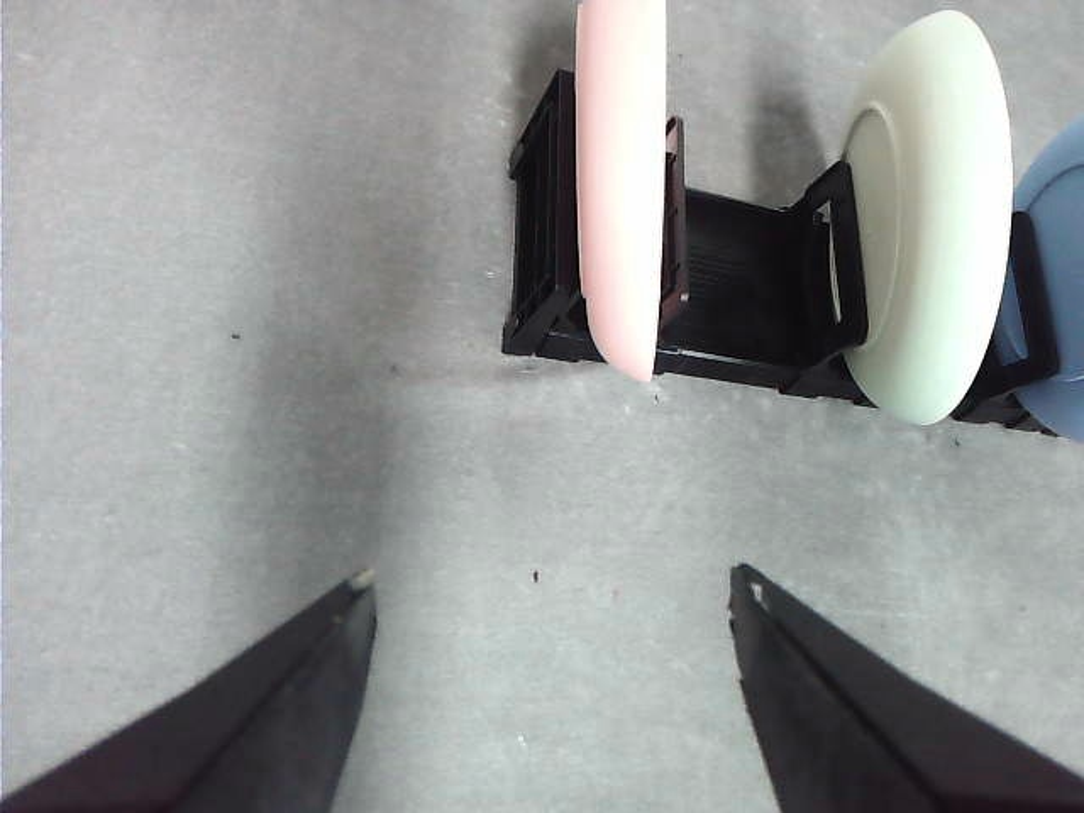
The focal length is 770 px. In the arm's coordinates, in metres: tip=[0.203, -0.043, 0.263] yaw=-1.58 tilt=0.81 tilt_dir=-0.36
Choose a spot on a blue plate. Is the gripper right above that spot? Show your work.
Blue plate: pixel (1052, 187)
Spot straight below the gripper: (370, 676)
Error right in the image ~ 0.343 m
Error up in the image ~ 0.261 m
Image right, in the arm's axes = (cos(yaw), sin(yaw)) = (cos(-1.58), sin(-1.58)) = (-0.009, -1.000)
Image up, in the arm's axes = (-sin(yaw), cos(yaw)) = (1.000, -0.009)
Move = error right * image right + error up * image up = 0.343 * (-0.009, -1.000) + 0.261 * (1.000, -0.009) = (0.258, -0.345) m
New position = tip + move = (0.203, -0.043) + (0.258, -0.345) = (0.461, -0.388) m
Distance to move = sqrt(0.258**2 + (-0.345)**2) = 0.431 m
Lined up (within 0.02 m)? 0.431 >= 0.02, so no
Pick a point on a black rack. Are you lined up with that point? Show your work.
Black rack: pixel (763, 305)
Spot straight below the gripper: (370, 676)
Error right in the image ~ 0.212 m
Error up in the image ~ 0.214 m
Image right, in the arm's axes = (cos(yaw), sin(yaw)) = (cos(-1.58), sin(-1.58)) = (-0.009, -1.000)
Image up, in the arm's axes = (-sin(yaw), cos(yaw)) = (1.000, -0.009)
Move = error right * image right + error up * image up = 0.212 * (-0.009, -1.000) + 0.214 * (1.000, -0.009) = (0.212, -0.214) m
New position = tip + move = (0.203, -0.043) + (0.212, -0.214) = (0.415, -0.257) m
Distance to move = sqrt(0.212**2 + (-0.214)**2) = 0.301 m
Lined up (within 0.02 m)? 0.301 >= 0.02, so no
